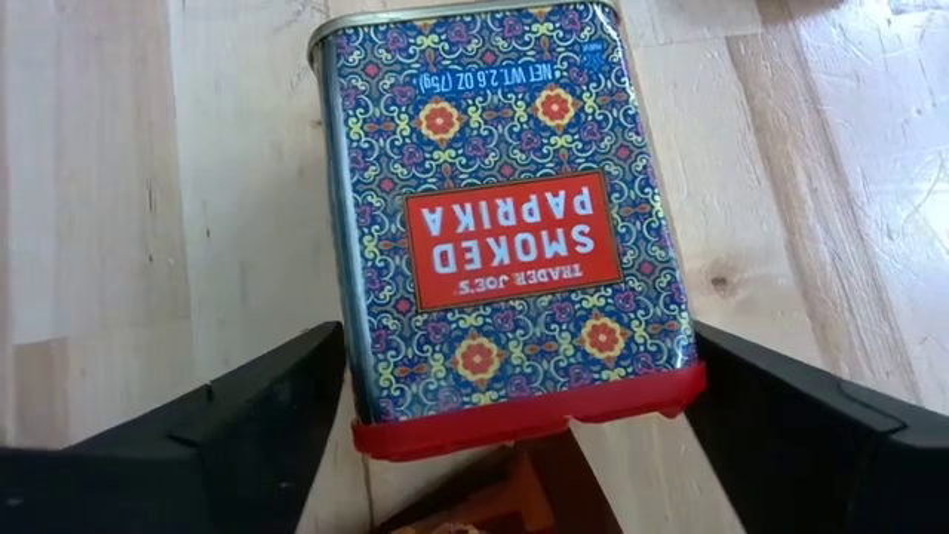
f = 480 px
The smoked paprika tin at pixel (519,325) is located 3.5 cm from the end effector's fingertips.
